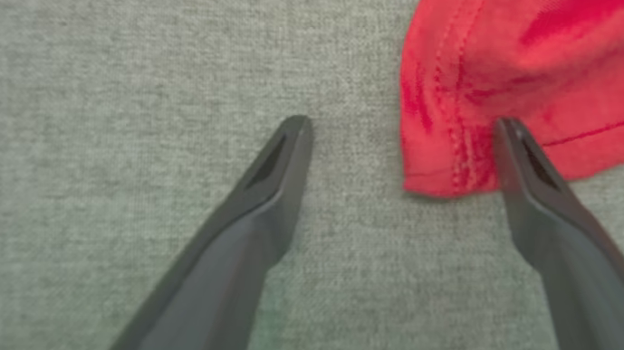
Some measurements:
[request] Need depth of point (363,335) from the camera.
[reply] 93 mm
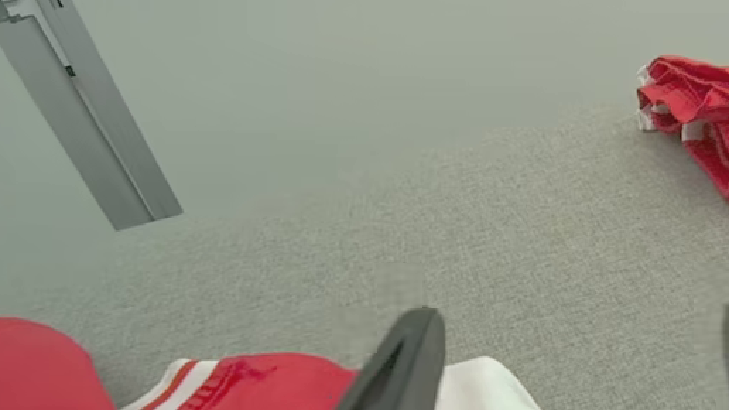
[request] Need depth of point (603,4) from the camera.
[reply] 763 mm
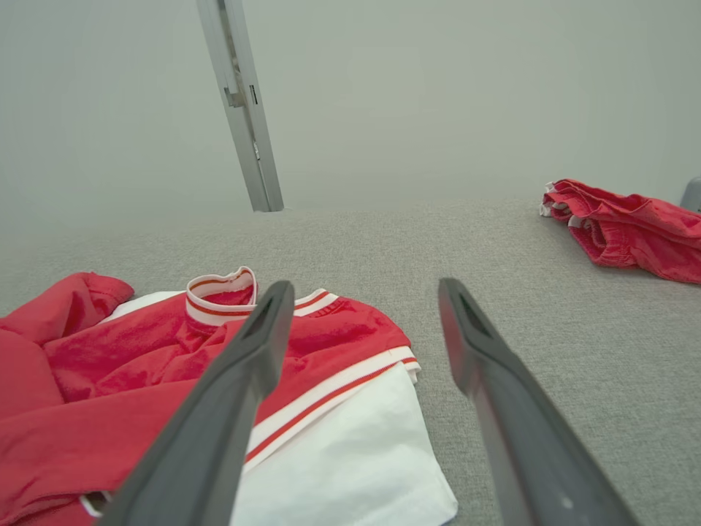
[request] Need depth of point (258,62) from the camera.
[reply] 679 mm
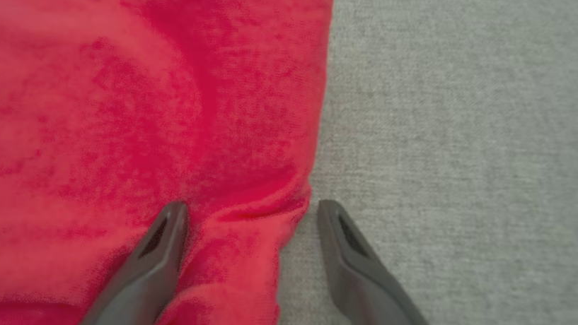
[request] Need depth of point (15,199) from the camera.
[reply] 78 mm
